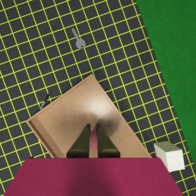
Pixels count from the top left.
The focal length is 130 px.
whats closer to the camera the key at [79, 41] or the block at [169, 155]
The block.
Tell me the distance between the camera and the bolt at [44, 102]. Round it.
10 inches.
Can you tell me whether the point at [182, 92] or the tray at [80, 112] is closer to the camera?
The tray at [80, 112].
